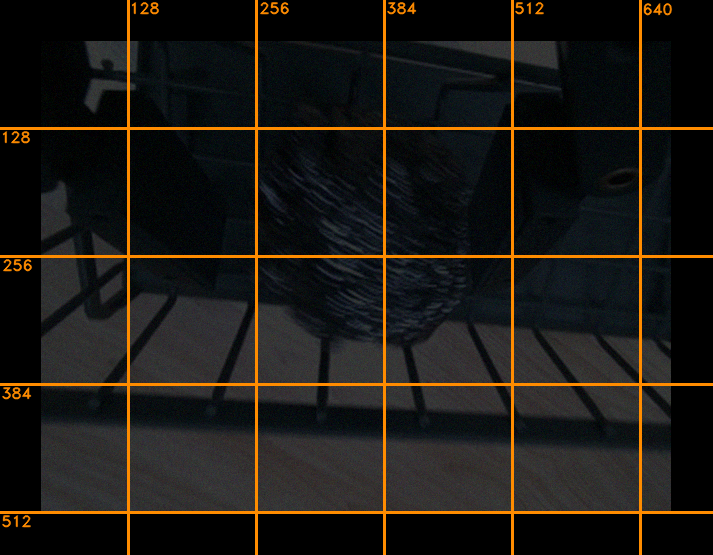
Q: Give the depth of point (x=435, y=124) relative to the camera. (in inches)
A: 5.9
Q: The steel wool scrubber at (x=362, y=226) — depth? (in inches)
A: 4.2
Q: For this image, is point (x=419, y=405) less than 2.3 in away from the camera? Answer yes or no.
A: No
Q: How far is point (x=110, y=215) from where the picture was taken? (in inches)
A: 2.7
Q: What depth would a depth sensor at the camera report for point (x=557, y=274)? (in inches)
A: 6.5
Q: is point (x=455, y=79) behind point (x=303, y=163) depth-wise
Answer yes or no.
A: Yes
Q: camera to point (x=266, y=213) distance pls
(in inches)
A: 4.3
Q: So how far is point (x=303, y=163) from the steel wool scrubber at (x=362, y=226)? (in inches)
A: 0.8
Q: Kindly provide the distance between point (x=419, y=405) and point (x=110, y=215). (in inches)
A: 3.4
